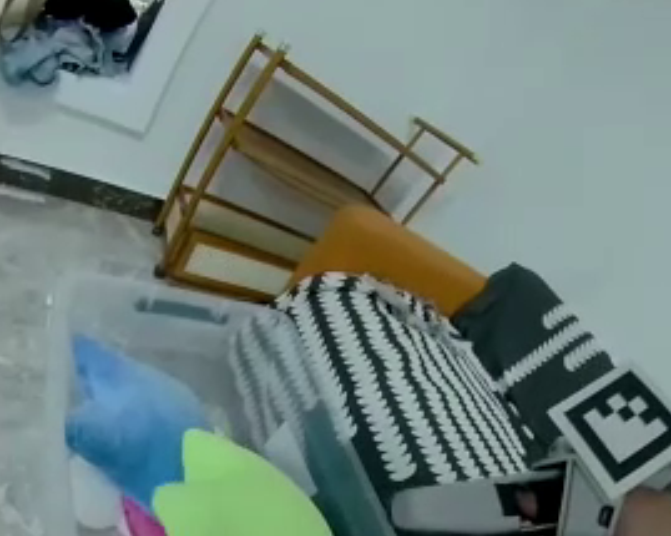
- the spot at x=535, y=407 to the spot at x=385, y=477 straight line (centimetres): 59.8
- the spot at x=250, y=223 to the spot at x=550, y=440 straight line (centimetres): 123.5
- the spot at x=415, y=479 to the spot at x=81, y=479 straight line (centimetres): 54.8
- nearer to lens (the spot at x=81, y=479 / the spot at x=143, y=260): spot at x=81, y=479
